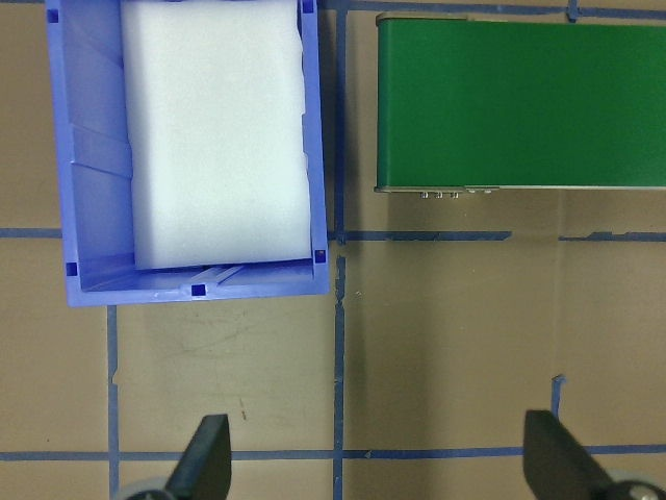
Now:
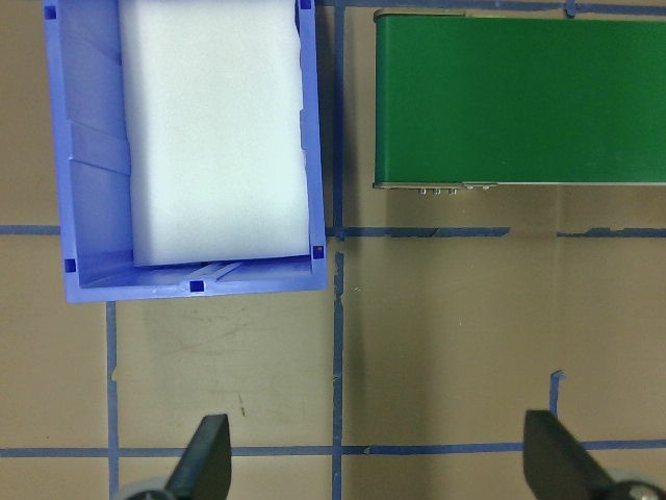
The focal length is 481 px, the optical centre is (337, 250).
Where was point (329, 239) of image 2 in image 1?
[330, 242]
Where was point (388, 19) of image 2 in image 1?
[390, 23]
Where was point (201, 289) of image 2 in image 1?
[202, 293]
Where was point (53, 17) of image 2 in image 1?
[55, 20]
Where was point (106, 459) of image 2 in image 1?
[107, 463]
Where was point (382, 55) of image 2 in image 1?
[384, 59]
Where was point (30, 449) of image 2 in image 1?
[30, 452]
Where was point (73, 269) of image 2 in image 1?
[74, 272]
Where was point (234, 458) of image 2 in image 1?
[235, 462]
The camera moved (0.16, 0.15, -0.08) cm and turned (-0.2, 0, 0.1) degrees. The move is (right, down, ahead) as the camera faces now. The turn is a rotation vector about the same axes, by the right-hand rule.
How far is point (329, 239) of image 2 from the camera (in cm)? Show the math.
Same point in image 1: (330, 242)
Lens distortion: small
With the camera's turn undone = (330, 242) rotated by (0.2, 0, -0.1) degrees = (330, 240)
Shift in x = 330 - 329 = 1 px, too small to triangulate
Depth ≈ 51.3 cm
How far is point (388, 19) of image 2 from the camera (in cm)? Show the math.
Same point in image 1: (390, 23)
Lens distortion: small
With the camera's turn undone = (390, 23) rotated by (0.2, 0, -0.1) degrees = (390, 21)
Shift in x = 390 - 388 = 2 px, too small to triangulate
Depth ≈ 43.2 cm
